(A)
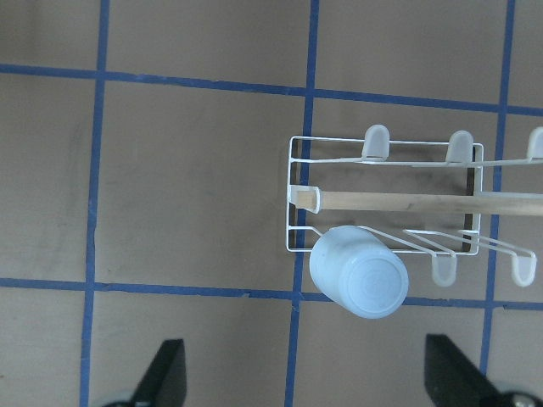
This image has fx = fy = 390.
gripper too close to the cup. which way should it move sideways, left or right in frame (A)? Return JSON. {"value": "left"}
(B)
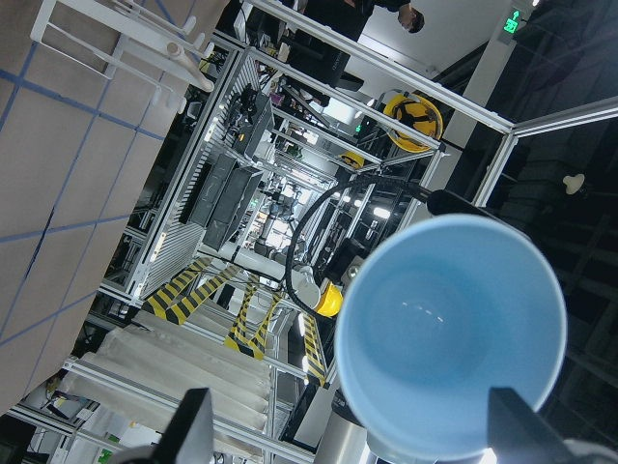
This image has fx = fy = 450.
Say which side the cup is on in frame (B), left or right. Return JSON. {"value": "right"}
